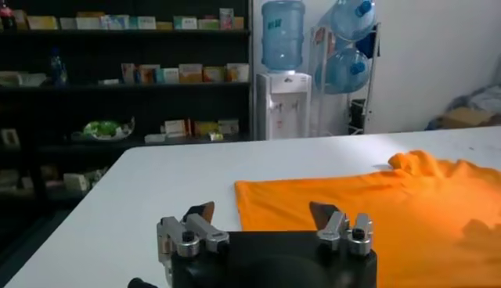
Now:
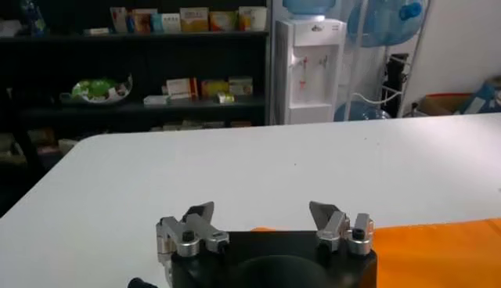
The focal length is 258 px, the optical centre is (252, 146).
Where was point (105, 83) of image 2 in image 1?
[112, 123]
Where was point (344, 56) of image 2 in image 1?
[312, 101]
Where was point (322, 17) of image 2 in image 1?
[293, 71]
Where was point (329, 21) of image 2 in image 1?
[298, 74]
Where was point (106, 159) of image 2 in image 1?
[147, 159]
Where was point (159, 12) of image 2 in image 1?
[161, 67]
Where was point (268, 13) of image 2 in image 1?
[250, 68]
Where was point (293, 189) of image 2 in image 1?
[260, 169]
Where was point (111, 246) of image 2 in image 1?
[163, 191]
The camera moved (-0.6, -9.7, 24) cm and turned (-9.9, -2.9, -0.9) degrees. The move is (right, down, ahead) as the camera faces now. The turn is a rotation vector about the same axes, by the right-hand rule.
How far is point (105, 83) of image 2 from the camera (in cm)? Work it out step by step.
Same point in image 1: (112, 123)
Lens distortion: small
Without the rotation = (112, 123) rotated by (9.9, 2.9, 0.9) degrees = (125, 76)
Disparity in x = 125 - 105 = 20 px
Pixels from centre = 125 - 252 = -127 px
Depth = (focal length × move right - pixels from centre × move ahead) / disparity = (258 × (-0.6) - (-127) × 24) / 20 = (-154.8 - (-3048)) / 20 = 2893.2 / 20 = 144.7 cm
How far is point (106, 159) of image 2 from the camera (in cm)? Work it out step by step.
Same point in image 1: (147, 159)
Lens distortion: small
Without the rotation = (147, 159) rotated by (9.9, 2.9, 0.9) degrees = (161, 113)
Disparity in x = 161 - 106 = 55 px
Pixels from centre = 161 - 252 = -91 px
Depth = (focal length × move right - pixels from centre × move ahead) / disparity = (258 × (-0.6) - (-91) × 24) / 55 = (-154.8 - (-2184)) / 55 = 2029.2 / 55 = 36.9 cm
